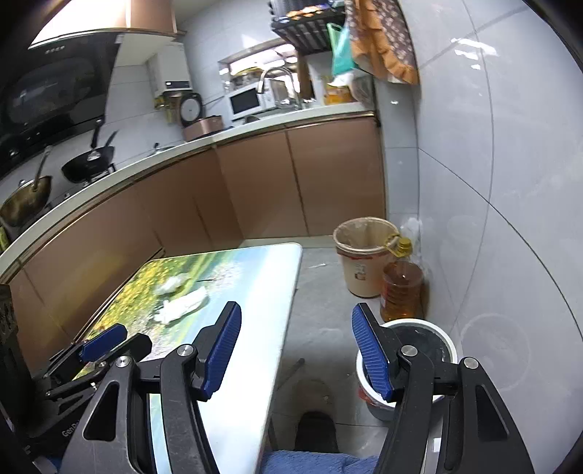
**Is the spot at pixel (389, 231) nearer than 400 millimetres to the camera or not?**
no

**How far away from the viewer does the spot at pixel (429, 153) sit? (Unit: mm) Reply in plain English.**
The spot at pixel (429, 153) lies at roughly 596 millimetres from the camera.

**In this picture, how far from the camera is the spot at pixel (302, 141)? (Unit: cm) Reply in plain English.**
Measured from the camera, the spot at pixel (302, 141) is 102.6 centimetres away.

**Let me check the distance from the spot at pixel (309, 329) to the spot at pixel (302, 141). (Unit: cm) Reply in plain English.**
Measured point to point, the spot at pixel (309, 329) and the spot at pixel (302, 141) are 87.3 centimetres apart.

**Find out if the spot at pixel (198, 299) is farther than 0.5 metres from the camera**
no

